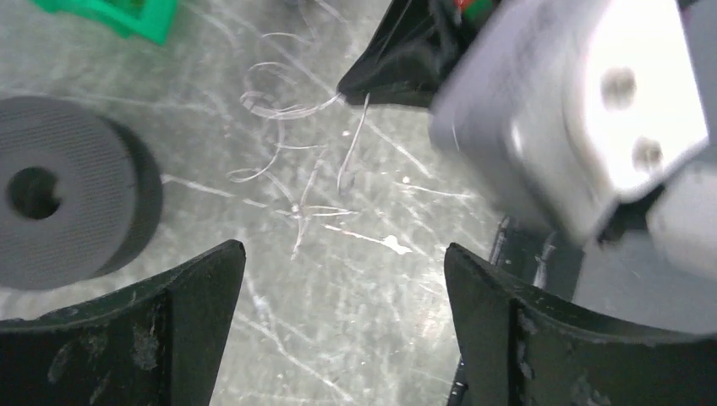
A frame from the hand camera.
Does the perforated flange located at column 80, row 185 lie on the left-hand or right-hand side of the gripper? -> Left.
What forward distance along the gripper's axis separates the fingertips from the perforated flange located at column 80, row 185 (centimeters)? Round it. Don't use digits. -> Seventeen centimetres.
